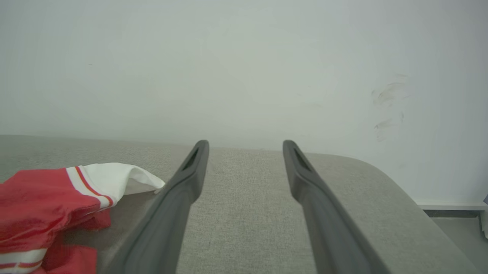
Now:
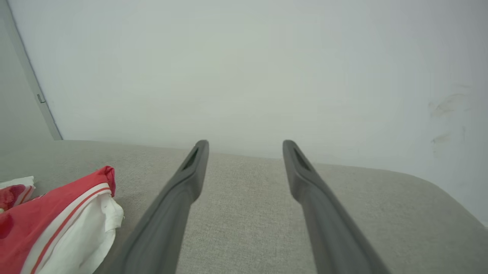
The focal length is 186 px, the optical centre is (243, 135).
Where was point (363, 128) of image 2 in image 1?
[314, 115]
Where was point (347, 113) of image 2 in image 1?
[299, 101]
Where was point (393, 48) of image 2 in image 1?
[340, 36]
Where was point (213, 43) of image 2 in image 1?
[159, 23]
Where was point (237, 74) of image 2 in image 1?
[187, 59]
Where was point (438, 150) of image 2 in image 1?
[380, 135]
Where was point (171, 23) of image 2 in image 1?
out of view
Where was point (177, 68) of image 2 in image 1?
[119, 50]
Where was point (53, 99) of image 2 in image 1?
out of view
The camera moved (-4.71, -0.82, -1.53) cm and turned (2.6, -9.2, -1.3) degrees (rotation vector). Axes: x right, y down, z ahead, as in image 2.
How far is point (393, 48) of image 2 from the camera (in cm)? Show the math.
Match in image 1: (340, 36)
Lens distortion: too large to triangulate
Depth: about 43.9 cm
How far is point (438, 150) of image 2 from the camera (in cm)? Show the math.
Match in image 1: (380, 135)
Lens distortion: too large to triangulate
Depth: about 49.9 cm
